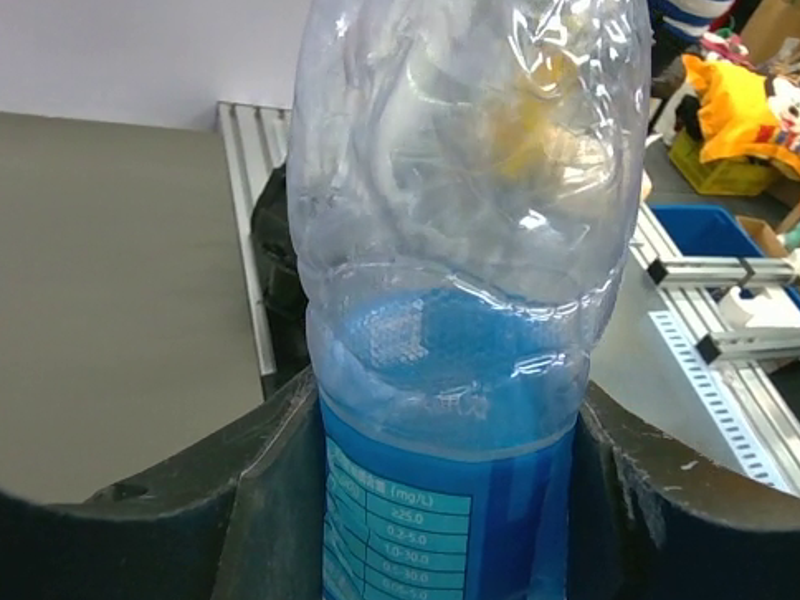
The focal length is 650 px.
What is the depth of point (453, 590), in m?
0.100
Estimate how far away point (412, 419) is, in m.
0.095
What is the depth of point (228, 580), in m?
0.069
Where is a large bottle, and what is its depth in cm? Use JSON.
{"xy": [457, 304], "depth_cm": 9.2}
